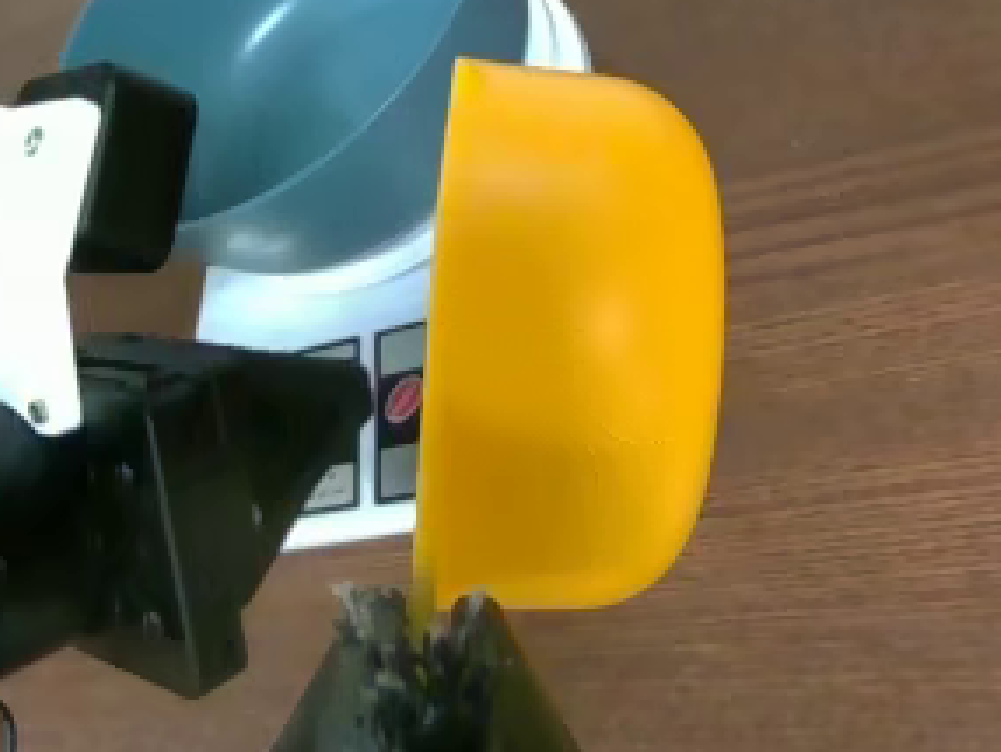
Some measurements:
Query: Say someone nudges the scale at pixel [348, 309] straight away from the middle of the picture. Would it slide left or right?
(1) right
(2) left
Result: 2
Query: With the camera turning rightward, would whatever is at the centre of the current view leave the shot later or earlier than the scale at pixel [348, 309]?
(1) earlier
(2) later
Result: 2
